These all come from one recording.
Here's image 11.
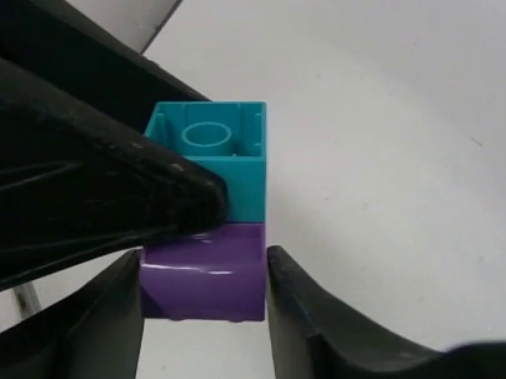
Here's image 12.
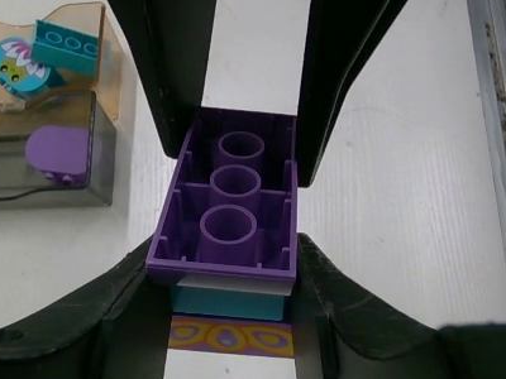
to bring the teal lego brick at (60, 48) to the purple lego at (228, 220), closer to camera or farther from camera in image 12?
closer

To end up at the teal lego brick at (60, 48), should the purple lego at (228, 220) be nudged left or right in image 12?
left

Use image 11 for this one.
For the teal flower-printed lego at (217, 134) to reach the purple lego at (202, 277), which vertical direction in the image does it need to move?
down

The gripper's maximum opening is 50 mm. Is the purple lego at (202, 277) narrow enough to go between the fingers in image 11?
Yep

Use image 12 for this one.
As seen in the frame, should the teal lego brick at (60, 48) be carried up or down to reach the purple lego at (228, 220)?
down

